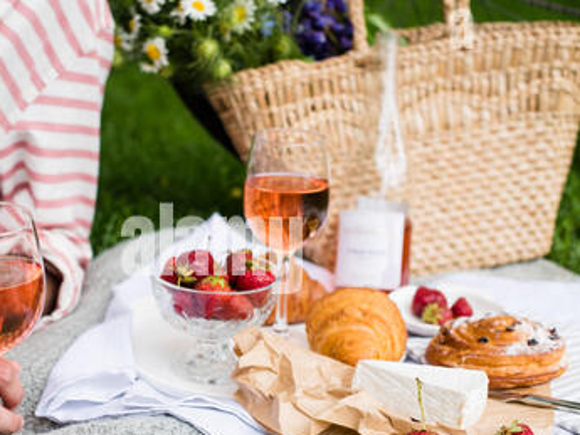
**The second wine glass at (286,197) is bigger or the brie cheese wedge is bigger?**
the second wine glass

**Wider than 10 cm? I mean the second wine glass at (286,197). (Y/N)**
N

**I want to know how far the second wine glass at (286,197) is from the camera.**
108.7 cm

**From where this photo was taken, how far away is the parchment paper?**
99.9 cm

